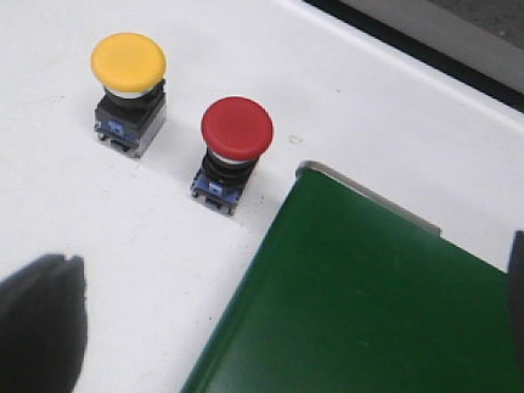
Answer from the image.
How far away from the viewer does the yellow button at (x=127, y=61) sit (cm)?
I'd estimate 31.4 cm.

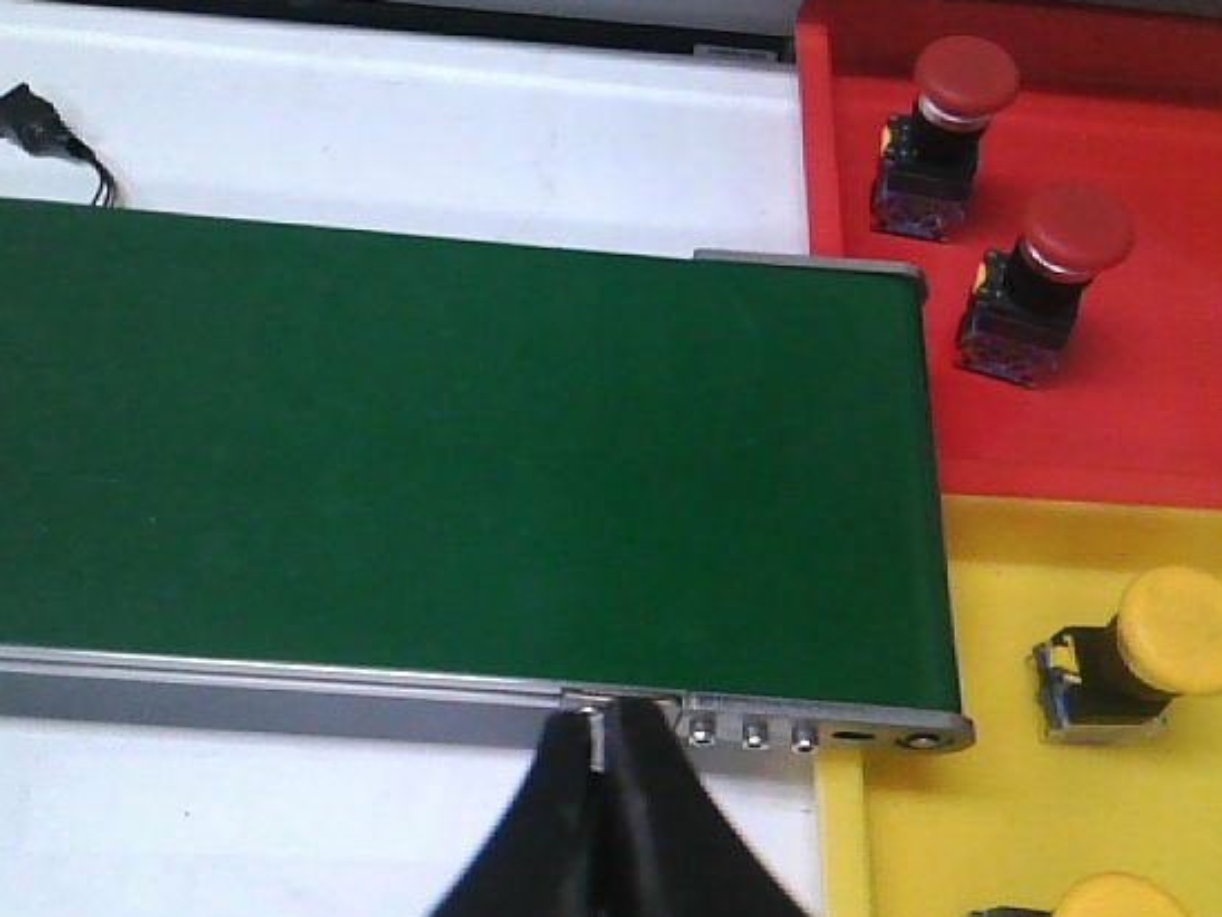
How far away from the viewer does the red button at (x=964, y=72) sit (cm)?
I'd estimate 40.2 cm.

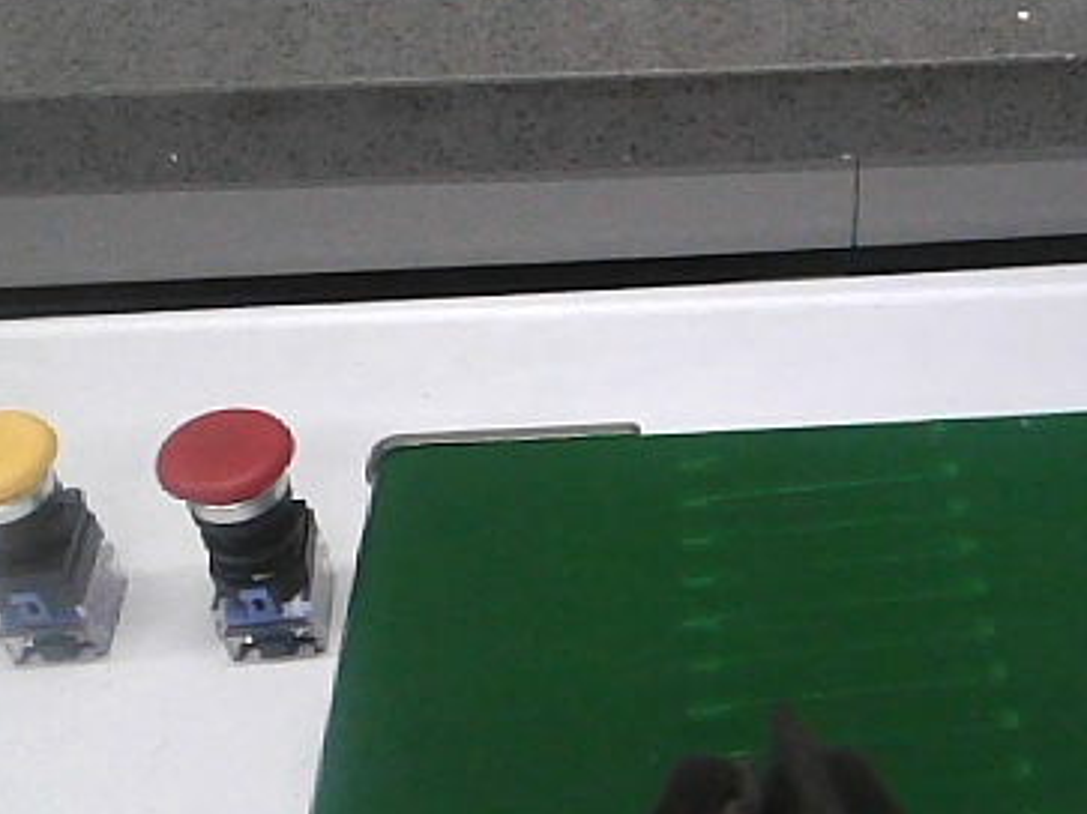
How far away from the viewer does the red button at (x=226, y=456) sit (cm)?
I'd estimate 42.3 cm.

